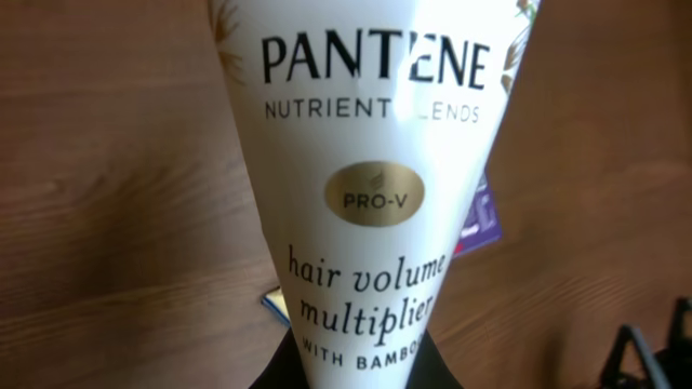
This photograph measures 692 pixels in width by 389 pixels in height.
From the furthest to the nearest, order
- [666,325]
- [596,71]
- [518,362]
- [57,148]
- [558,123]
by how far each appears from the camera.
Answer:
1. [666,325]
2. [596,71]
3. [558,123]
4. [518,362]
5. [57,148]

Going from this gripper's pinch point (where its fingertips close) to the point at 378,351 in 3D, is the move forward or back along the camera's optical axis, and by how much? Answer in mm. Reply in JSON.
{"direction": "back", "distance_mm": 38}

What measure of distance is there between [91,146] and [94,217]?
0.07 metres

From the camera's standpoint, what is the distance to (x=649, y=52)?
730 mm

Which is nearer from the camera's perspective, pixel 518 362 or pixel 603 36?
pixel 518 362

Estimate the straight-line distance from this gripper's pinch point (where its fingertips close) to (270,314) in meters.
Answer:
0.35

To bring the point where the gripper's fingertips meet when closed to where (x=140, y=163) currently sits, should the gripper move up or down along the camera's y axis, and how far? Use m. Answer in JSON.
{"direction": "up", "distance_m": 0.068}

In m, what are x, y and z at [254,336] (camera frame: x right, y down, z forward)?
(-0.108, 0.165, 0.409)

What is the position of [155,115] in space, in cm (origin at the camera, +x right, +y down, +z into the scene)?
(-21.0, -8.8, 38.1)

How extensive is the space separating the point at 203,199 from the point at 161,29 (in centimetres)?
19.5

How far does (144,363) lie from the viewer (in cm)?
36.6

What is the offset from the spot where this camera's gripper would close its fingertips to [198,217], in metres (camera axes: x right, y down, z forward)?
(-0.166, -0.009, 0.297)

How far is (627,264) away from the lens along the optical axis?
2.202ft

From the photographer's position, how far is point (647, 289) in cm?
68.9

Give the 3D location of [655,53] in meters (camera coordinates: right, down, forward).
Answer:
(0.654, -0.302, 0.738)

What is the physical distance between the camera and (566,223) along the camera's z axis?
0.61m

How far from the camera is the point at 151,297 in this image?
1.218 feet

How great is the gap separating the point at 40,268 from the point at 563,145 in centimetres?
75.6

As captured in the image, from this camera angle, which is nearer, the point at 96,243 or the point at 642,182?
the point at 96,243

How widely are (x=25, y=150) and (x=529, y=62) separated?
70.1cm

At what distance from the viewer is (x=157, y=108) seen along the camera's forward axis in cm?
38.2

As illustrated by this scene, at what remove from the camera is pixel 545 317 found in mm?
584

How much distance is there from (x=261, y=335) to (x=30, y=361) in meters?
0.21

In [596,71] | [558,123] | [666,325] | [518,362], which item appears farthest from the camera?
[666,325]

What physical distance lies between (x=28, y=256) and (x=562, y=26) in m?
0.84

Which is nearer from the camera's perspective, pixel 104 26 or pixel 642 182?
pixel 104 26

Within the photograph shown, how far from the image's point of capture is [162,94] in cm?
38.5
